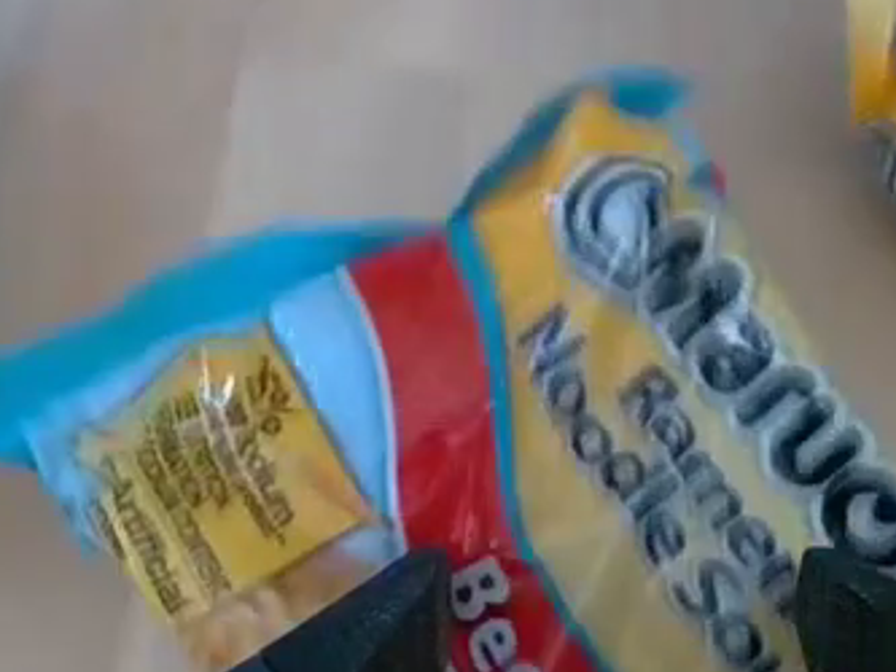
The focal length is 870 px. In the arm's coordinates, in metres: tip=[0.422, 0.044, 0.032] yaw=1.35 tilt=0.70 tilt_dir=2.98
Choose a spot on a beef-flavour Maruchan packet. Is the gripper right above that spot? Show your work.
Beef-flavour Maruchan packet: at (587, 447)
Where the gripper would land: (621, 579)
Error right in the image ≈ -0.004 m
Error up in the image ≈ 0.017 m
Image right, in the arm's axes = (cos(yaw), sin(yaw)) = (cos(1.35), sin(1.35)) = (0.219, 0.976)
Image up, in the arm's axes = (-sin(yaw), cos(yaw)) = (-0.976, 0.219)
Move = error right · image right + error up · image up = -0.004 · (0.219, 0.976) + 0.017 · (-0.976, 0.219) = (-0.017, 0.000) m
Goal = tip + move = (0.422, 0.044) + (-0.017, 0.000) = (0.405, 0.044) m
Length of the move = √((-0.017)² + 0.000²) = 0.017 m
Lined up (within 0.02 m)? 0.017 < 0.02, so yes
